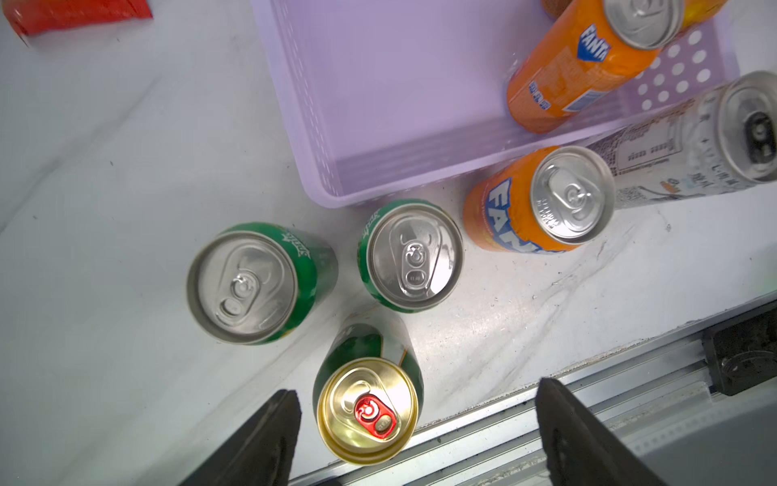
Is the lilac basket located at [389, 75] within a radius of 100 millimeters around the gripper fingertips? Return a boolean.
false
Suppose you drive the end effector forward by 200 millimeters. Would you still come up short of the orange can located at [540, 208]? Return a boolean.
false
can u tell if the orange can located at [540, 208] is left or right of gripper
Use a full sentence.
The side of the gripper that the orange can located at [540, 208] is on is the right.
How far must I push the gripper forward so the fingertips line up with the dark green can located at [263, 274] in mm? Use a full sentence.
The gripper's remaining advance to be level with the dark green can located at [263, 274] is 56 millimeters.
How big is the sideways gap from the hand to the dark green can located at [263, 274], and which way in mm? Use a full sentence.
The left-right offset of the dark green can located at [263, 274] with respect to the end effector is 70 millimeters left.
